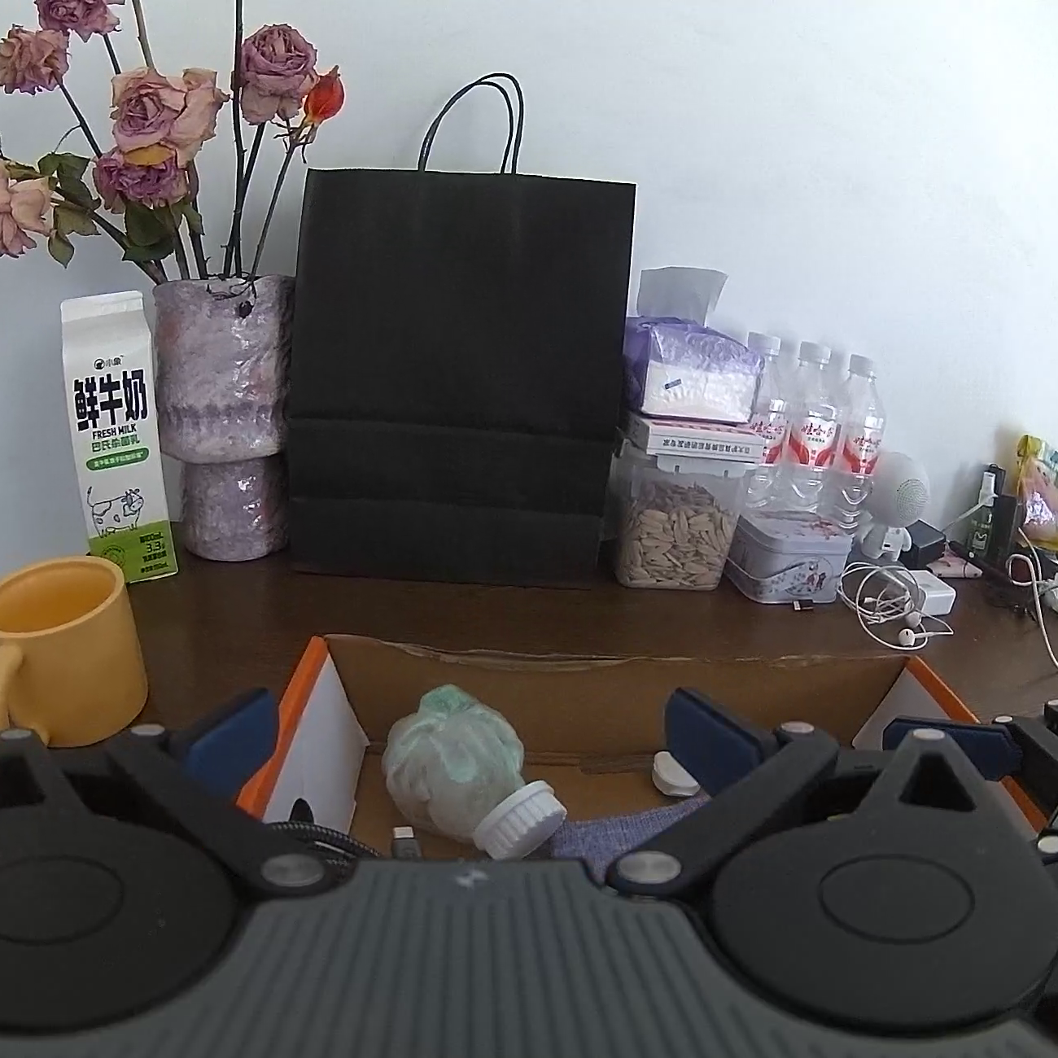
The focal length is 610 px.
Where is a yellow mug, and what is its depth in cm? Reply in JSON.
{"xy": [63, 652], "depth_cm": 25.2}
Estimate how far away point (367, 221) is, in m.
0.407
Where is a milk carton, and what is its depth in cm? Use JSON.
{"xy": [120, 440], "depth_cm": 40.5}
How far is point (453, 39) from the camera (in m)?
0.420
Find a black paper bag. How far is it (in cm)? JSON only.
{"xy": [461, 375], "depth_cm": 44.6}
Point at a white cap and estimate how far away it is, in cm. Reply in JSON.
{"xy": [521, 821], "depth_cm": 21.8}
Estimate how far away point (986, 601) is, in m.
0.506
